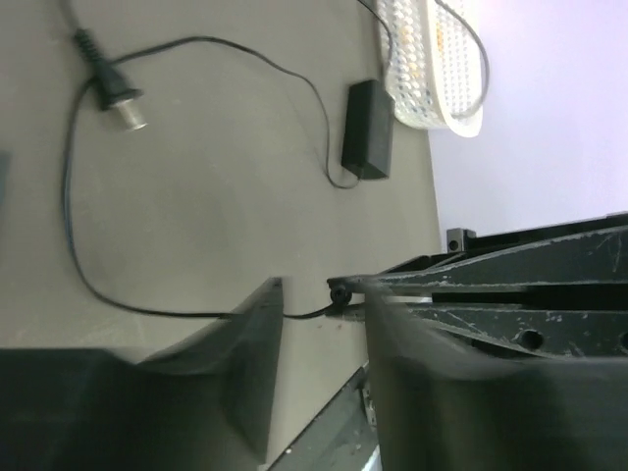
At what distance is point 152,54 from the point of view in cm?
25.9

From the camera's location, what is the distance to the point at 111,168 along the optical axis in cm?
23.5

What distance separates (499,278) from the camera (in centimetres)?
15.6

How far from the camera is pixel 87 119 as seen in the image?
0.22 m

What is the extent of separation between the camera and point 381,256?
53.0 centimetres

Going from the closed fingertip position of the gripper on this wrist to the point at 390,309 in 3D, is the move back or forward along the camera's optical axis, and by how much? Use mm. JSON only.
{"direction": "back", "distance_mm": 43}

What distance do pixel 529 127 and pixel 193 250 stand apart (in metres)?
0.60

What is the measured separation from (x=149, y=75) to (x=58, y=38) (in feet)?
0.18

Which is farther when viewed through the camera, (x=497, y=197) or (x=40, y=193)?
(x=497, y=197)

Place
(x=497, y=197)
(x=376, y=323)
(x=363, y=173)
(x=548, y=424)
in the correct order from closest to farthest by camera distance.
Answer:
1. (x=548, y=424)
2. (x=376, y=323)
3. (x=363, y=173)
4. (x=497, y=197)

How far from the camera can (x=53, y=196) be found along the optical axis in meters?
0.21

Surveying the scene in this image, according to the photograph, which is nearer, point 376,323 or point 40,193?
point 376,323

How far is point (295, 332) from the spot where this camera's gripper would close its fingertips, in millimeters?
241

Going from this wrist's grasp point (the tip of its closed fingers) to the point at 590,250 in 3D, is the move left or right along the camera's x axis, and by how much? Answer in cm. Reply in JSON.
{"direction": "right", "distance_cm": 10.4}

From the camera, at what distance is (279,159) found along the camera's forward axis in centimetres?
36.2

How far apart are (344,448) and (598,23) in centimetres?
69.0

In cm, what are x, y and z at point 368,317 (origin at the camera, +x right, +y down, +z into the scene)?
(1.6, 2.6, 12.5)

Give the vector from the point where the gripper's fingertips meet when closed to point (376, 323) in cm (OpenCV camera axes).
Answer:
(1.5, 0.5, -4.4)

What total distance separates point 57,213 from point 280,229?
18.6 centimetres

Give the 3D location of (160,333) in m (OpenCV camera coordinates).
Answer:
(-0.108, 0.066, 0.259)

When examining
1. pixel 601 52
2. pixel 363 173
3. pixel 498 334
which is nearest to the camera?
pixel 498 334

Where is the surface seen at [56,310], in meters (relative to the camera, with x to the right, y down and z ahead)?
(-0.145, 0.041, 0.209)

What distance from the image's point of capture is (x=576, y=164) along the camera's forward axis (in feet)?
2.01

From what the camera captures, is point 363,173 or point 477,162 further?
point 477,162

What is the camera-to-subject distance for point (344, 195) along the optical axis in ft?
1.50

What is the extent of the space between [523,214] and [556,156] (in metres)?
0.11

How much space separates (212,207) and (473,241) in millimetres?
190
